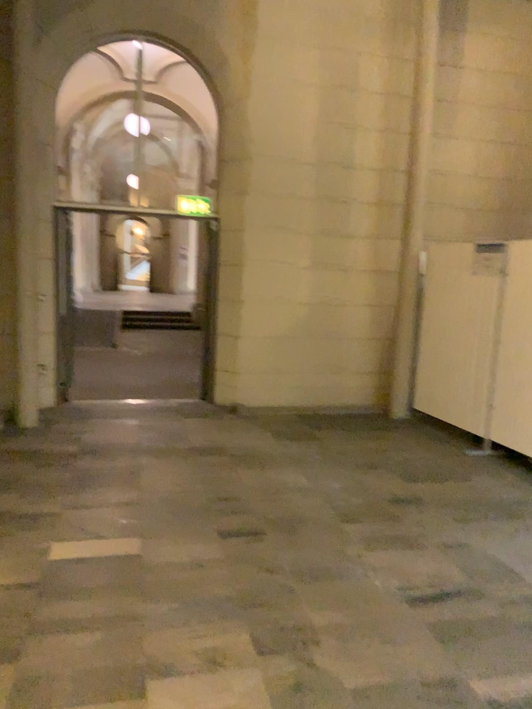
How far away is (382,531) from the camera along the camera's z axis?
3.69 meters

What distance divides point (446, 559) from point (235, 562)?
3.97ft

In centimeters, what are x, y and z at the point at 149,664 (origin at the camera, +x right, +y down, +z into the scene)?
(-46, 128, 236)

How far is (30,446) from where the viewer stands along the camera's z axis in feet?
16.2

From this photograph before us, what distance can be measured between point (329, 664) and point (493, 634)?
82 cm

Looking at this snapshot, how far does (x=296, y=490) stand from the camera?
430 cm

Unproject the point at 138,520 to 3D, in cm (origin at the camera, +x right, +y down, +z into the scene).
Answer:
(-79, 109, 367)

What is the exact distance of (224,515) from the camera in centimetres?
382

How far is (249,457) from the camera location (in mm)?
4941

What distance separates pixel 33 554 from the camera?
3.20 meters

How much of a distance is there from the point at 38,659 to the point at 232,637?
2.61 feet

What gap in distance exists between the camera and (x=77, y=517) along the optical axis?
3.67 m

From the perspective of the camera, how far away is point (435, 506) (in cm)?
411

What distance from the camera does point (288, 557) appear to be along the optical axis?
331 centimetres

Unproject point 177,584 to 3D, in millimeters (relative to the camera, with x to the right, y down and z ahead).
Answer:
(-442, 1201, 2963)
